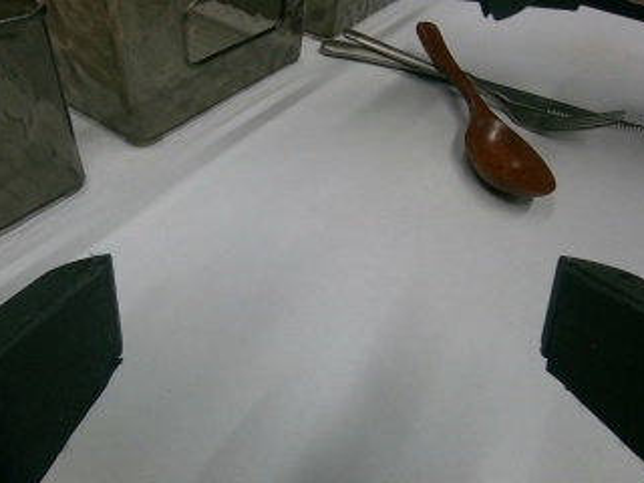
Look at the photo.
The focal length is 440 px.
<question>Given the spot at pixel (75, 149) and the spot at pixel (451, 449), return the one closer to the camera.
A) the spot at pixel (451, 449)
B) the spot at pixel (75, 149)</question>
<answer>A) the spot at pixel (451, 449)</answer>
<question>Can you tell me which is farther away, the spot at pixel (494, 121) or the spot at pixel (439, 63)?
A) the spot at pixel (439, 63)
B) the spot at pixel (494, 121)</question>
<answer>A) the spot at pixel (439, 63)</answer>
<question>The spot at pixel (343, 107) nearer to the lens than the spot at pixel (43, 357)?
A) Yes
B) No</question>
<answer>B) No</answer>
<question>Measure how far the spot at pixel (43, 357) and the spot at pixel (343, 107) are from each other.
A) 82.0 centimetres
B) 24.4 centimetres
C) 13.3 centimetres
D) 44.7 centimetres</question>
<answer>B) 24.4 centimetres</answer>
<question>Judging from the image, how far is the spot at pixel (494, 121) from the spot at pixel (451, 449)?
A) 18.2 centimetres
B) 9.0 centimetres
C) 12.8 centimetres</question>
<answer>A) 18.2 centimetres</answer>
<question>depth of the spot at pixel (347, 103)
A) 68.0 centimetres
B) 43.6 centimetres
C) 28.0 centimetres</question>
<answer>C) 28.0 centimetres</answer>
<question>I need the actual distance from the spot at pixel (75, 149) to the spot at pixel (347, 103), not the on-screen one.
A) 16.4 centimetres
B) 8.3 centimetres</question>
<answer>A) 16.4 centimetres</answer>
